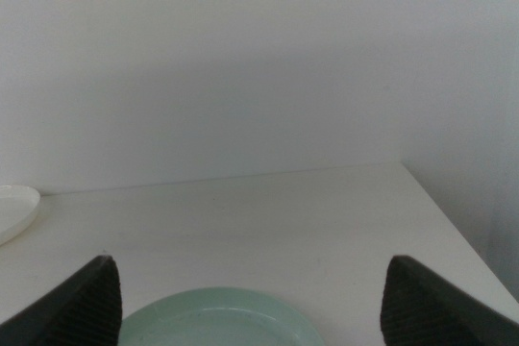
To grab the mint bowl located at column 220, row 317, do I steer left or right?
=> left
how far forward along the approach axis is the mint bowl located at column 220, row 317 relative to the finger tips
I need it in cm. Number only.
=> 21
